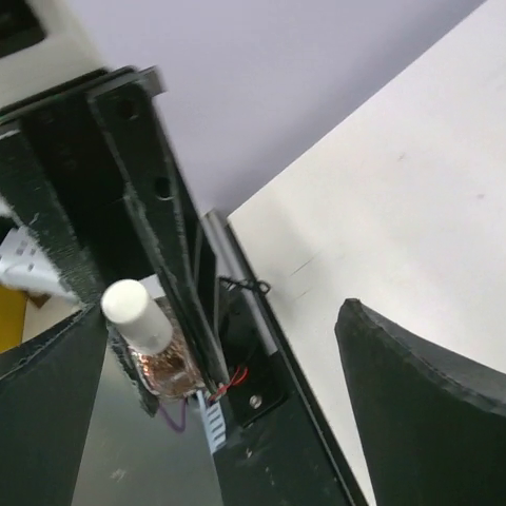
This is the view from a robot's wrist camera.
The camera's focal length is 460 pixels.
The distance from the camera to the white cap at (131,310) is 14 cm.
